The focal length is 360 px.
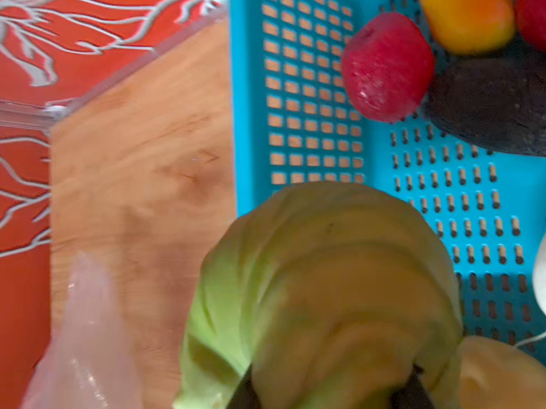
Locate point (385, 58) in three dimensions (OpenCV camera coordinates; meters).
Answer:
(0.064, -0.078, 0.192)

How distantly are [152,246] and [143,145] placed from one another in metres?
0.12

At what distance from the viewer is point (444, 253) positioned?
9.3cm

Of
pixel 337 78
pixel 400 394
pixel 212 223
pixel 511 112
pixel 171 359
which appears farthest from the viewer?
pixel 171 359

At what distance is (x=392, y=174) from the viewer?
0.25m

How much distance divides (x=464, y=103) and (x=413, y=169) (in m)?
0.07

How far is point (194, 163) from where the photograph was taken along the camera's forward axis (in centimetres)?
42.4

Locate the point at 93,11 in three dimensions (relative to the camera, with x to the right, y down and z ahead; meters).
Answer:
(-0.203, -0.211, 0.439)

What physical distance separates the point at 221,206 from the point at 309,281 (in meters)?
0.32

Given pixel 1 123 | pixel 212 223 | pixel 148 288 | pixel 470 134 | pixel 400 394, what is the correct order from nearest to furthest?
pixel 400 394 → pixel 470 134 → pixel 212 223 → pixel 148 288 → pixel 1 123

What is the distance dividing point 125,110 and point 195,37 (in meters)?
0.17

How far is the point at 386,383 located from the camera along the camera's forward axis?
0.249ft

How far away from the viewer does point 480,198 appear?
0.694 feet

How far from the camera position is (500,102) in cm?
16.0

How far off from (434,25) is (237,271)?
6.95 inches

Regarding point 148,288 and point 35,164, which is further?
point 35,164

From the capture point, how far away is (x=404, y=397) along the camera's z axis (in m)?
0.07

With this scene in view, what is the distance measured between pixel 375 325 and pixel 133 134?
499 mm

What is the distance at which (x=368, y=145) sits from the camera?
25.5 centimetres

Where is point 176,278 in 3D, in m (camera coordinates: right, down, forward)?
(-0.106, 0.077, 0.448)

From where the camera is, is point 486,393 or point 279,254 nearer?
point 279,254

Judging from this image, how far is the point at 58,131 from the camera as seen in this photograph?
702 mm

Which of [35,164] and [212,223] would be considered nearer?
[212,223]
